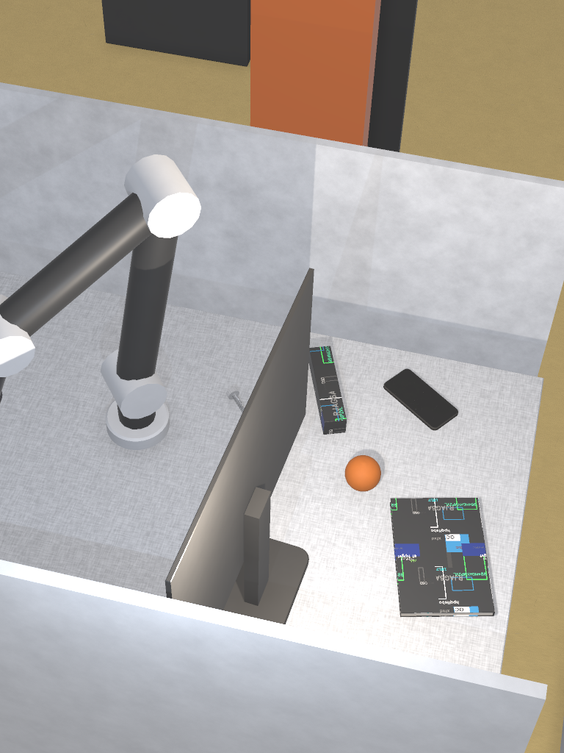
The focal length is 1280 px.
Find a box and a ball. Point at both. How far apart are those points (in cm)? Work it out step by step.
Box: at (327, 390), depth: about 246.7 cm
Ball: at (363, 473), depth: about 232.0 cm
Difference across the image: about 15.9 cm
Depth difference = 246.7 - 232.0 = 14.7 cm
Straight-line distance = sqrt(difference across the image^2 + depth difference^2) = sqrt(15.9^2 + 14.7^2) = 21.7 cm
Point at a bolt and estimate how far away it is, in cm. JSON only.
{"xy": [234, 395], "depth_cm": 248.5}
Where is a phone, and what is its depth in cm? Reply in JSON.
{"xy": [421, 399], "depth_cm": 250.0}
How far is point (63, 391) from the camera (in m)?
2.503
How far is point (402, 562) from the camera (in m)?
2.255
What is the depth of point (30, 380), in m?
2.519
